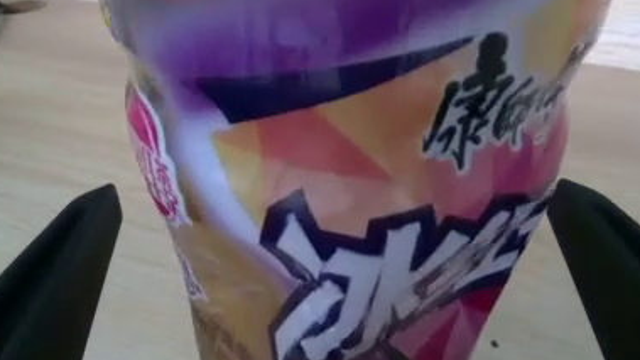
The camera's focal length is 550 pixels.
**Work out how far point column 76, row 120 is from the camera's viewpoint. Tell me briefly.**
Roughly 35.7 cm from the viewpoint.

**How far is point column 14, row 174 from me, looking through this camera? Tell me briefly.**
Roughly 30.8 cm.

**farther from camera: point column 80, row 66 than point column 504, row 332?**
Yes.

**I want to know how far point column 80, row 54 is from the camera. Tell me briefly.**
It's about 45.3 cm away.

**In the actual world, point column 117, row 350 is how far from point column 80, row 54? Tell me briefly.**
That's roughly 32.0 cm.

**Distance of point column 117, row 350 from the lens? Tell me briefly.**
20.5 cm from the camera.

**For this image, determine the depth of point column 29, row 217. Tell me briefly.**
Around 27.5 cm.

